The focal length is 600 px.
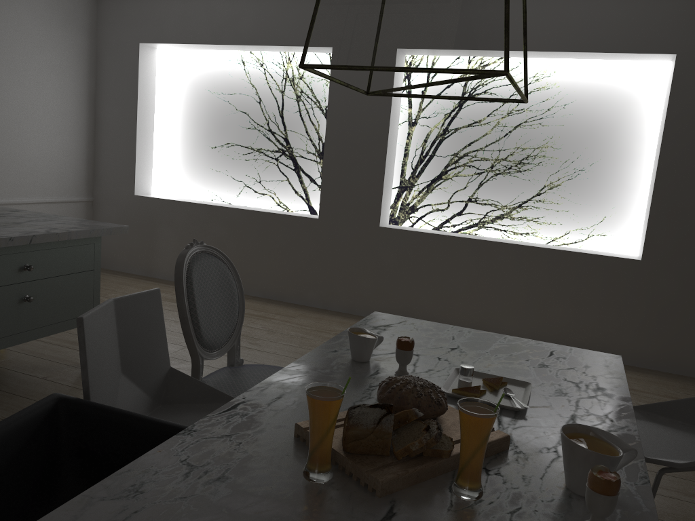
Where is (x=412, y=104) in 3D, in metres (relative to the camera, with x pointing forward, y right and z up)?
(4.64, 0.50, 1.20)

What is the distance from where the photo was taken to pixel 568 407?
150cm

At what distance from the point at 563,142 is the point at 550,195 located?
377 millimetres

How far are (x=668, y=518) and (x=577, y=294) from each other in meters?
2.02

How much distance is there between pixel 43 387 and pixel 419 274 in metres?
2.55

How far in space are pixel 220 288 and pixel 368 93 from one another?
3.66 feet

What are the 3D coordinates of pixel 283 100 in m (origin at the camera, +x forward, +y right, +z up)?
(5.03, -0.54, 1.33)

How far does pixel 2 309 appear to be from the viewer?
2498 mm

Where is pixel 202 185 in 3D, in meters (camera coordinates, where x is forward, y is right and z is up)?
(5.41, -1.30, 0.67)

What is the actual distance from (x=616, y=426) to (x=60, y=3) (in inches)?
198

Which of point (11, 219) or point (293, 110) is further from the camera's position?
point (293, 110)

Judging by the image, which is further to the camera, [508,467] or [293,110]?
[293,110]

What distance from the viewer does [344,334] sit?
6.41 feet

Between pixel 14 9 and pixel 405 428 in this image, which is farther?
pixel 14 9

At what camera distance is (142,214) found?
5.18 meters

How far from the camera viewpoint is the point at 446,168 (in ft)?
15.1

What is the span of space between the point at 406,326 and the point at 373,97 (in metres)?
2.61

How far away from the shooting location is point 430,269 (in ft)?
14.2

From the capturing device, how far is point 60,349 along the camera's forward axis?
3.24 m

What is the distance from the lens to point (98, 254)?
2962mm

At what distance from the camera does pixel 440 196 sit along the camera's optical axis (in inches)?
183

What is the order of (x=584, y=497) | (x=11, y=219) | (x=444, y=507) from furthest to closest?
1. (x=11, y=219)
2. (x=584, y=497)
3. (x=444, y=507)

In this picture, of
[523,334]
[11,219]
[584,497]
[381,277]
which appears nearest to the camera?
[584,497]
